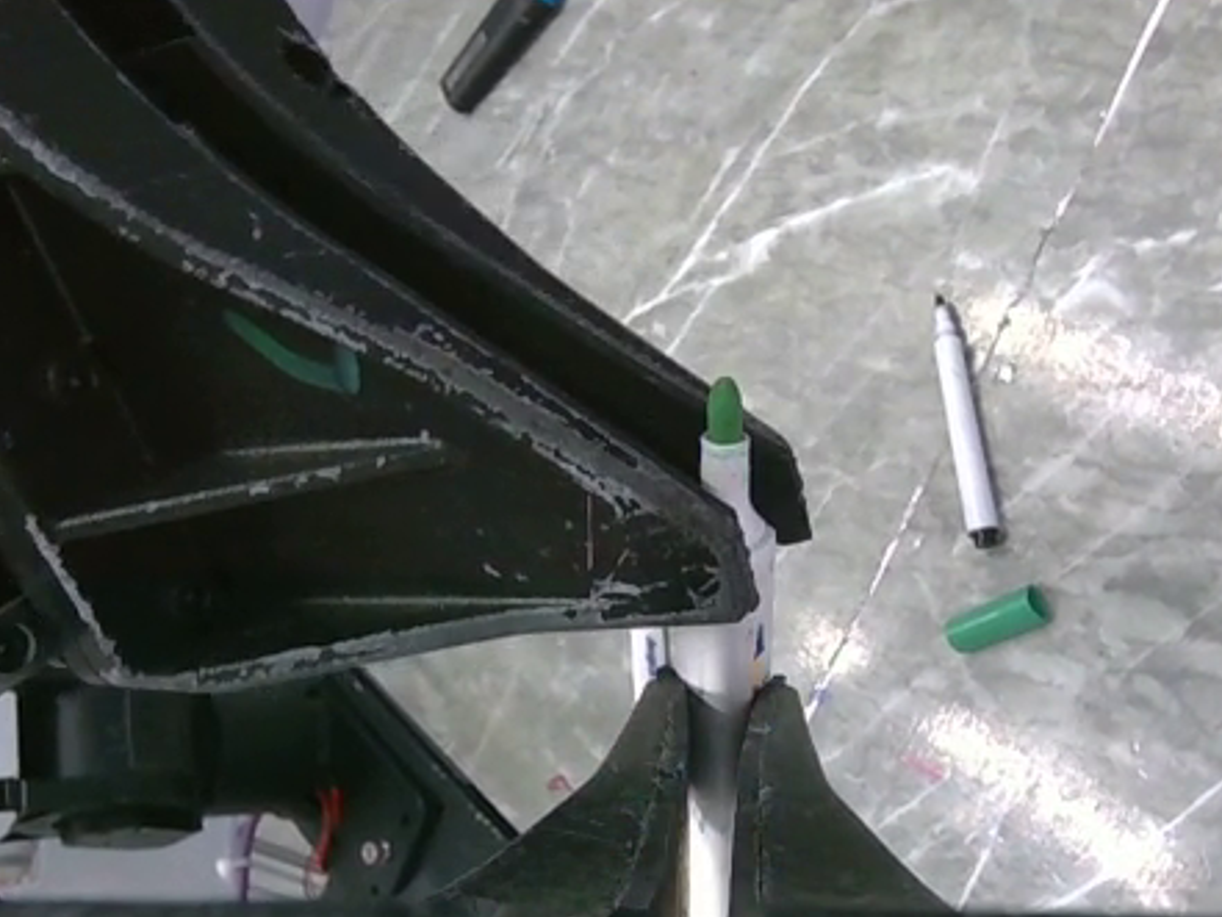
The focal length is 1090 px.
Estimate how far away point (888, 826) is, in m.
0.362
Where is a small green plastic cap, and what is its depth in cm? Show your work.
Position in the image: (1015, 613)
Edges: (949, 639), (1045, 602)
Size in pixels = √((1045 − 949)² + (639 − 602)²) = 103 px
Actual size ≈ 3.2 cm
Distance = focal length × actual size ÷ size in pixels = 1090 × 3.2 ÷ 103 = 33.9 cm
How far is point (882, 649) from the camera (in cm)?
37.0
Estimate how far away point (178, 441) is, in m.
0.130
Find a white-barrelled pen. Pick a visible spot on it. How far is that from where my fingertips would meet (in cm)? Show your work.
Where the fingertips would meet: pixel (724, 709), depth ≈ 14.9 cm
White-barrelled pen: pixel (949, 342), depth ≈ 36.0 cm
Ahead = object depth − fingertip depth = 36.0 − 14.9 = 21.1 cm
Right of the fingertips ≈ 6.7 cm
Down from the fingertips ≈ -9.5 cm
Total distance = √(ahead² + right² + down²) = √(21.1² + 6.7² + (-9.5)²) = 24.1 cm
